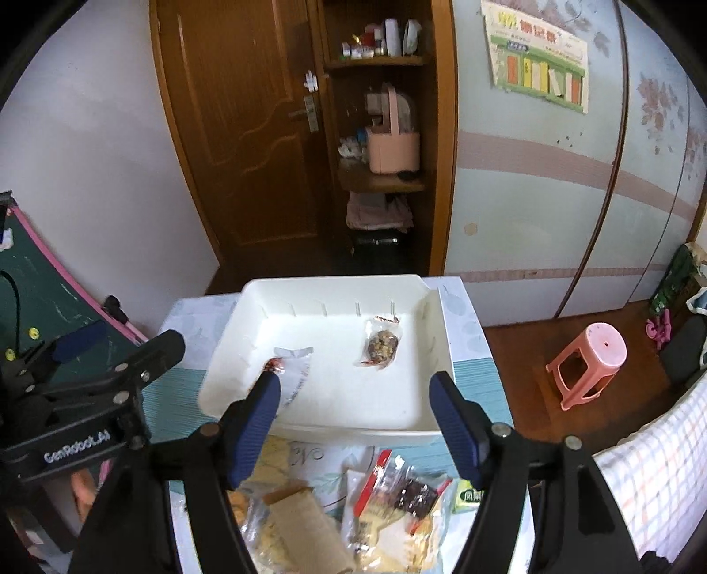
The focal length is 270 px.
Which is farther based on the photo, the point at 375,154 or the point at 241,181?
the point at 241,181

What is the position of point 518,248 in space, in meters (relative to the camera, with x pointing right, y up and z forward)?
(0.633, 0.215, 0.891)

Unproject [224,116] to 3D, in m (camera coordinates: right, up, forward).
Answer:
(-0.669, 0.968, 1.025)

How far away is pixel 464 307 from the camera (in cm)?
46.9

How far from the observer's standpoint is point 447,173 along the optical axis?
26.88 inches

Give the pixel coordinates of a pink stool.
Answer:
(592,358)

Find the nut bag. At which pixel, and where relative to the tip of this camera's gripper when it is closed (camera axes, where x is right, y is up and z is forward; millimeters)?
(380, 347), offset (39, -28, 272)

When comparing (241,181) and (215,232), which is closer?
(241,181)

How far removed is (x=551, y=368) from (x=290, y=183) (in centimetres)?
161.5

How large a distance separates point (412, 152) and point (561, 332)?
46.67 inches

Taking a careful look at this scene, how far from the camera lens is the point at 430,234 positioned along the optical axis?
867 millimetres

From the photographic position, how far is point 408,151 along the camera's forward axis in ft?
2.60

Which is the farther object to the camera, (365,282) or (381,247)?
(381,247)

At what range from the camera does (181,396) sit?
1.269 ft

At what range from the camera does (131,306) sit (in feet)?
2.90

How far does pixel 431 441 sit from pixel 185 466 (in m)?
0.30

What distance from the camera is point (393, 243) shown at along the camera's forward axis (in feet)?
3.75

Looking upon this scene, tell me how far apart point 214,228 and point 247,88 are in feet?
2.93

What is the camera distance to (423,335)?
43.2 cm
